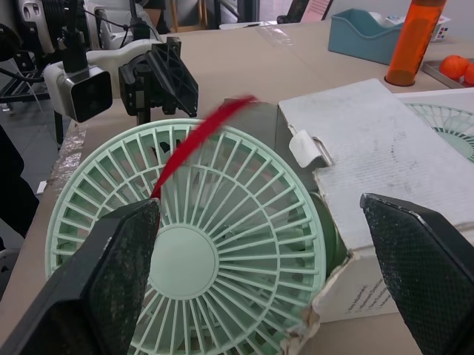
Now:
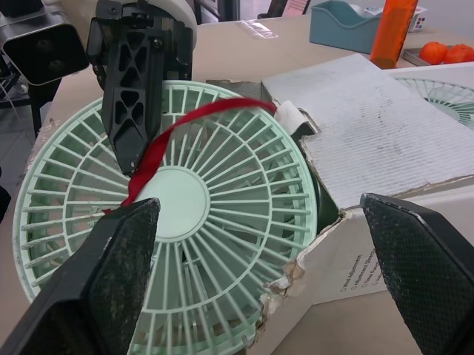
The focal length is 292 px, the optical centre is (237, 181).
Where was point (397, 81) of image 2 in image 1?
[412, 111]
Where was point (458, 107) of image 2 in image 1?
[472, 140]
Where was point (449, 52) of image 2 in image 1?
[470, 67]
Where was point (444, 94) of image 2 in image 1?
[459, 124]
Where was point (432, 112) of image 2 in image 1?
[445, 149]
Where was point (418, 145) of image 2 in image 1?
[428, 184]
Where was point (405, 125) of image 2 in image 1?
[417, 161]
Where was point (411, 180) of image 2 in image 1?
hidden
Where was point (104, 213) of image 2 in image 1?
hidden
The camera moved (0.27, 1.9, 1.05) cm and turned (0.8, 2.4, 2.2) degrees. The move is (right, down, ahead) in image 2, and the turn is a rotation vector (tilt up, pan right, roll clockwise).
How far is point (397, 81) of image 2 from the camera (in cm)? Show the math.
Match in image 1: (412, 111)
Lens distortion: small
Without the rotation = (412, 111) rotated by (-0.8, -2.4, -2.2) degrees = (393, 111)
Parallax in y = 111 − 81 = 30 px
Pixels from centre = 111 − 181 = -70 px
Depth = (focal length × move down − pixels from centre × move ahead) / parallax = (292 × 1.9 − (-70) × 1.05) / 30 = (554.8 − (-73.5)) / 30 = 628.3 / 30 = 20.9 cm
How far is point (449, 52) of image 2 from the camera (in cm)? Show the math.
Match in image 1: (470, 67)
Lens distortion: small
Without the rotation = (470, 67) rotated by (-0.8, -2.4, -2.2) degrees = (445, 67)
Parallax in y = 67 − 52 = 15 px
Pixels from centre = 67 − 181 = -114 px
Depth = (focal length × move down − pixels from centre × move ahead) / parallax = (292 × 1.9 − (-114) × 1.05) / 15 = (554.8 − (-119.7)) / 15 = 674.5 / 15 = 45.0 cm
